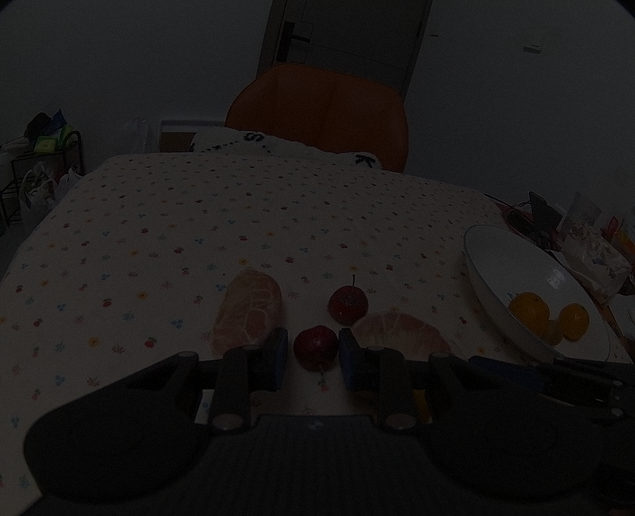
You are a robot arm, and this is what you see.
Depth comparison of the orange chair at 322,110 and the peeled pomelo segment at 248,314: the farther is the orange chair.
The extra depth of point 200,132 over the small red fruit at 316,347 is 50.8 cm.
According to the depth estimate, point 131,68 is 105.2 cm from the camera.
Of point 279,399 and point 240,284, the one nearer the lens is point 279,399.
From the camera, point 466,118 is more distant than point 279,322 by 93.3 cm.
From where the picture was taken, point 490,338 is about 21.0 cm away.
